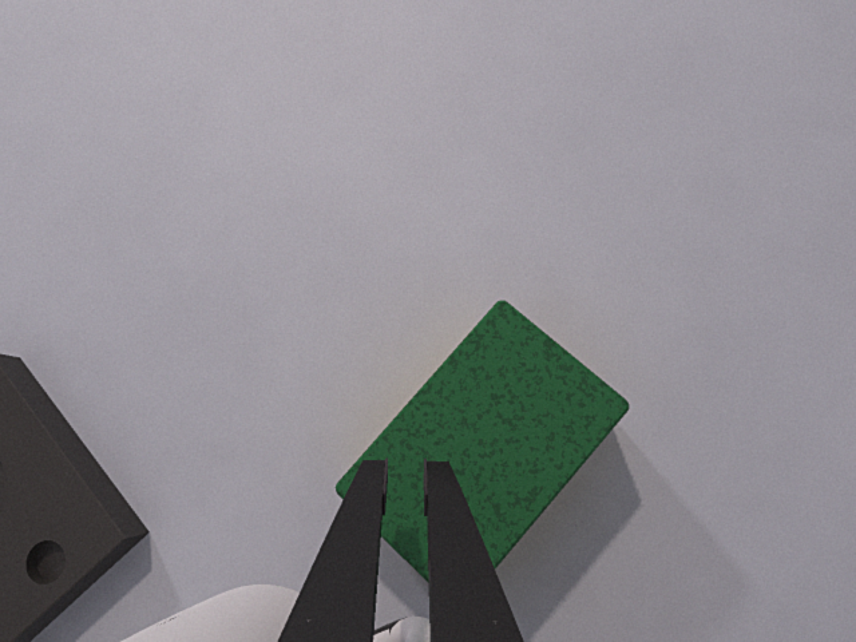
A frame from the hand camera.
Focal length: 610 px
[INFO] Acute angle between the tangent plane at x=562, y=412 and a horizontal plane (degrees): 0
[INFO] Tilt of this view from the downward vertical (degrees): 13
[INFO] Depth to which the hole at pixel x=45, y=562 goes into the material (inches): 0.2
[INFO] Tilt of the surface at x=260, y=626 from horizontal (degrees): 89
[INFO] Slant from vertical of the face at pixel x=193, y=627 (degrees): 0
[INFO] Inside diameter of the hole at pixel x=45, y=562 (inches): 0.6
